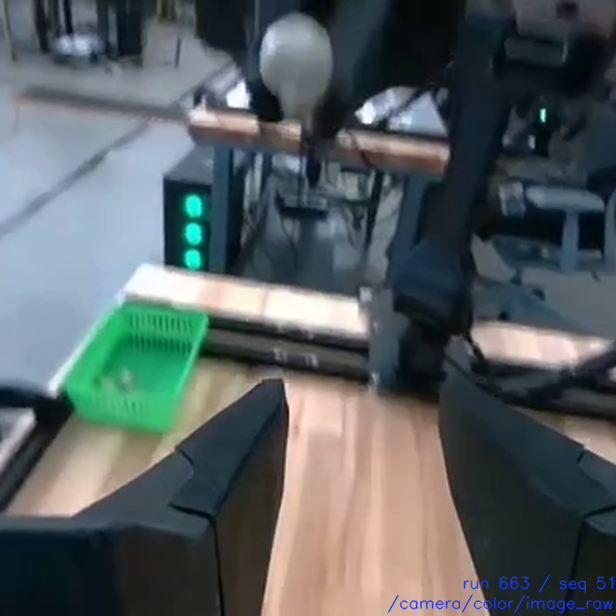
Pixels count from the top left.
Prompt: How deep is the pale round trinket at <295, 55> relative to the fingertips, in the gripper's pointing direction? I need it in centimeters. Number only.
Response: 2.9

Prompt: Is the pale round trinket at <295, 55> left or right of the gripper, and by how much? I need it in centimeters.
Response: 1.5 left

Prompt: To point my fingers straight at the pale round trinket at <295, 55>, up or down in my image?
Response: up

